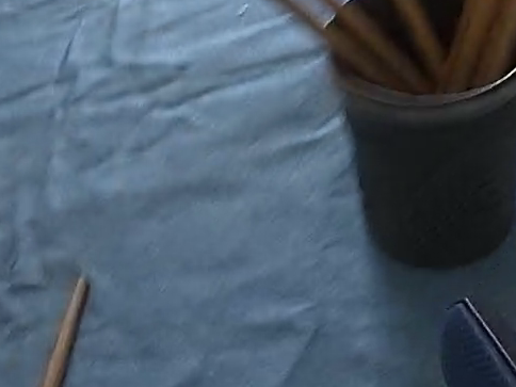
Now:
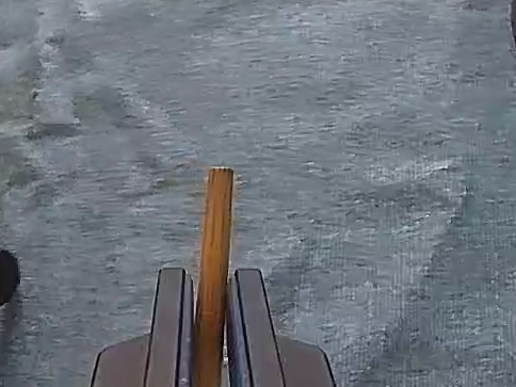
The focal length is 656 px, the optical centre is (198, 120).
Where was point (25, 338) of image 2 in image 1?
out of view
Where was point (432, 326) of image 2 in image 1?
out of view
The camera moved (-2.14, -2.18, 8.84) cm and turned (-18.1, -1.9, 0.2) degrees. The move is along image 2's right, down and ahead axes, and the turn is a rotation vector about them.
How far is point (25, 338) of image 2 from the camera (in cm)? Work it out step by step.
Same point in image 1: out of view, so can't triangulate
Estimated depth ≈ 20.6 cm
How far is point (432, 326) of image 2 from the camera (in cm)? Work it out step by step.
Same point in image 1: out of view, so can't triangulate
Estimated depth ≈ 16.8 cm
